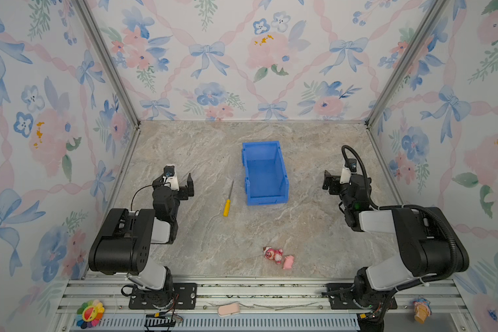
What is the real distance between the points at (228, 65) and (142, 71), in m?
0.37
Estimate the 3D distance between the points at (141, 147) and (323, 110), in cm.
89.1
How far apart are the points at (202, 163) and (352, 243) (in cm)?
65.0
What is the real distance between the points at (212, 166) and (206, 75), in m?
0.40
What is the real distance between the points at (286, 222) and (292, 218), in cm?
2.7
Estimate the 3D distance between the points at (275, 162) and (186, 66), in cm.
55.1
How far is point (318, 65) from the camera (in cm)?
102.3
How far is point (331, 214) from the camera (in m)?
0.92
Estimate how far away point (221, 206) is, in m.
0.95
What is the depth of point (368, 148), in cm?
112.5
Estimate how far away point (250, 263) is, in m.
0.82
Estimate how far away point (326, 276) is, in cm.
79.6
